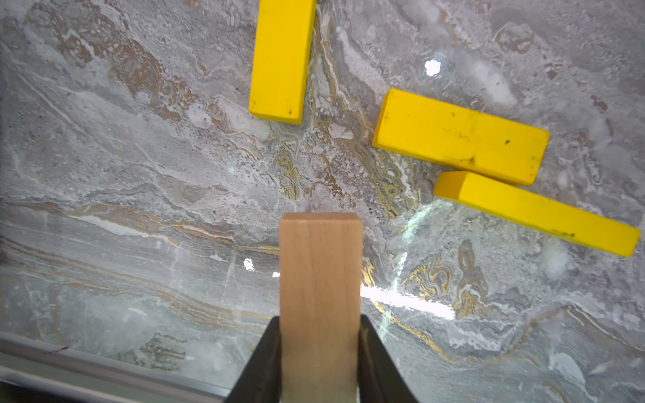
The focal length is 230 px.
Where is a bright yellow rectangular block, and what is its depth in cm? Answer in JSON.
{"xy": [437, 132], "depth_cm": 12.5}
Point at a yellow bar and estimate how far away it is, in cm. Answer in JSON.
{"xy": [285, 17], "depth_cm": 12.5}
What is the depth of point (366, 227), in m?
0.147
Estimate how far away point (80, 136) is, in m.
0.152
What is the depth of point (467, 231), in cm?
14.4
